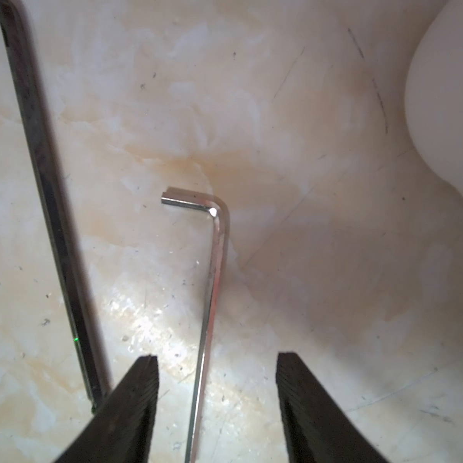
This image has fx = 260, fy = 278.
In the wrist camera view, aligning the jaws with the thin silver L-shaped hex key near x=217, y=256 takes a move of 0.1 cm to the right and 2.1 cm up.
